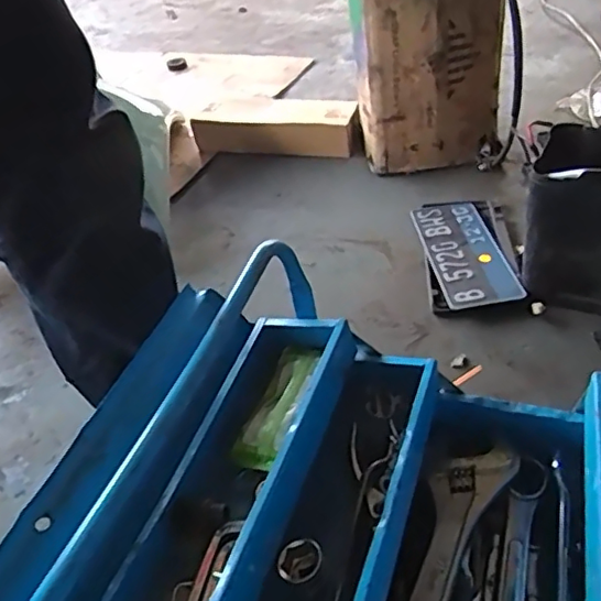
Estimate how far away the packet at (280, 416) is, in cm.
58.9
